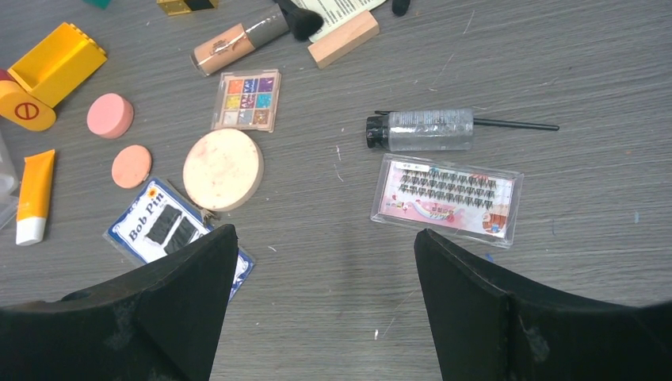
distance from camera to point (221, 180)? 35.3 cm
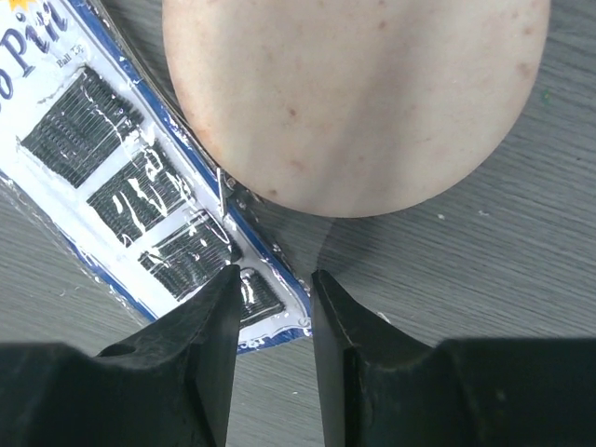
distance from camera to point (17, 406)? 3.0 cm
